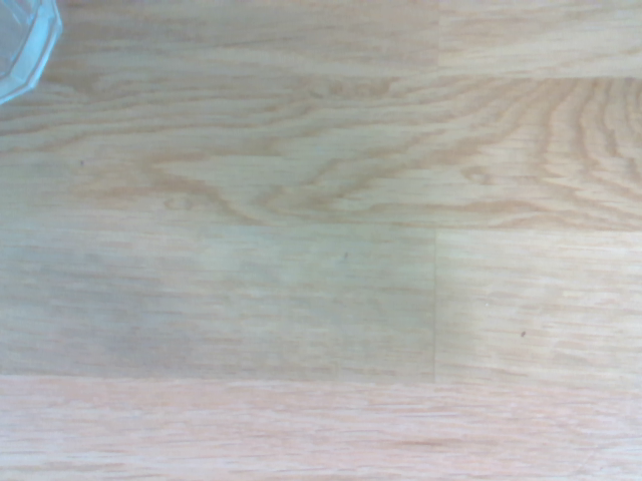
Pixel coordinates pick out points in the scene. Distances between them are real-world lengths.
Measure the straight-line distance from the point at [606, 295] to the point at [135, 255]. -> about 6.0 inches
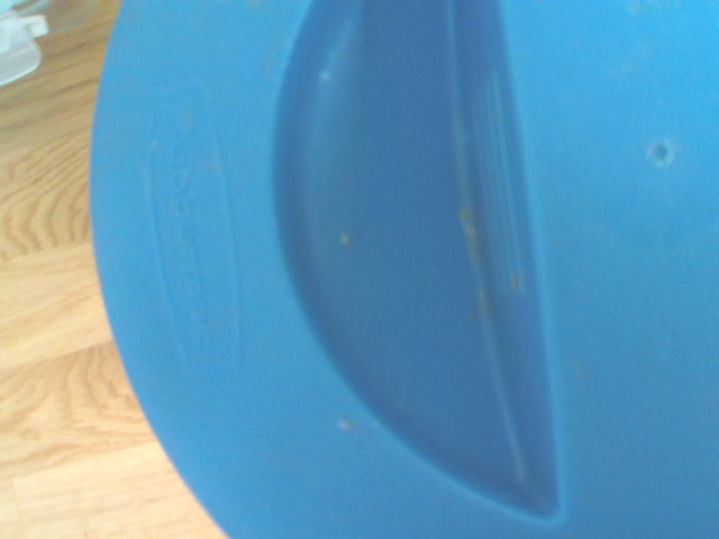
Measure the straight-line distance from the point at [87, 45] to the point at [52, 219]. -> about 3.4 inches
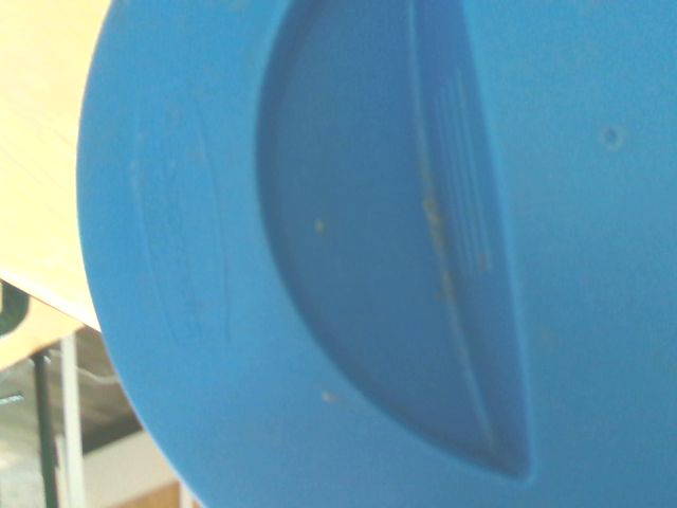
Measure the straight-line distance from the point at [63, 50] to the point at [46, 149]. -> about 2.7 inches
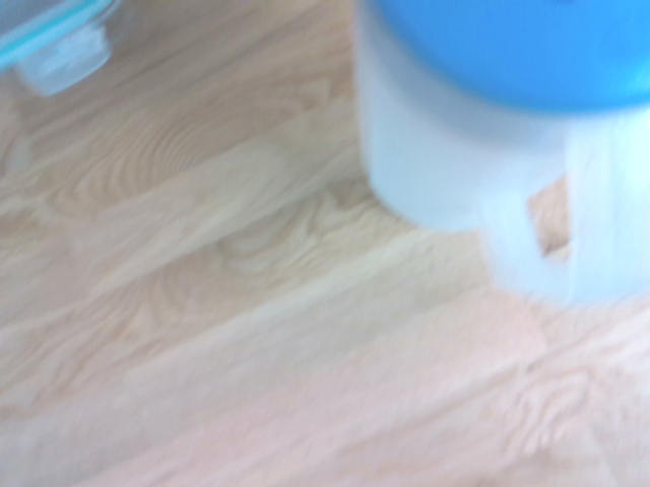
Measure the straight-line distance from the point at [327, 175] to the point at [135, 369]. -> about 6.9 inches
